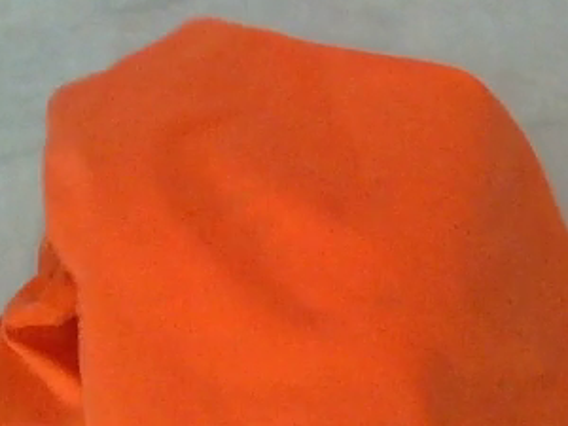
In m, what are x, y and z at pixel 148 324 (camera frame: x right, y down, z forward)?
(-0.047, 0.039, 0.256)

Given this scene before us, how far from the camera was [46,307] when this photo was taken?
31.4cm

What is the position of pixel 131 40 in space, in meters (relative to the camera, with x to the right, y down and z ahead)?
(-0.099, -0.111, 0.489)

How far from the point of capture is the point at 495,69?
39.3 cm

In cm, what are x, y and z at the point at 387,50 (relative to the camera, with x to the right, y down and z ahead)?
(5.8, -9.0, 42.2)

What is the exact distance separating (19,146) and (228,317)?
278mm

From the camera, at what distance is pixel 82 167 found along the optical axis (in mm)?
296

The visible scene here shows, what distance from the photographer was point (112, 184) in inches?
11.27

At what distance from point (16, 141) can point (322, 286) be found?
301mm

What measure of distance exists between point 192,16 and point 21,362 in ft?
0.86

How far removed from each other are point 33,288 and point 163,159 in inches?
3.76

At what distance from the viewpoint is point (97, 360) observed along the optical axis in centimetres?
25.8

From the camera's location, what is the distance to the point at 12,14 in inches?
21.47

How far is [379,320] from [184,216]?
0.08 meters

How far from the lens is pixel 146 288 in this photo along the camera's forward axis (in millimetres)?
261

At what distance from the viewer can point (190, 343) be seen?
24.8 centimetres

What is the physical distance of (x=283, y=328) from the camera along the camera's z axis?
241 millimetres

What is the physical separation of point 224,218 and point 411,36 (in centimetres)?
20.6
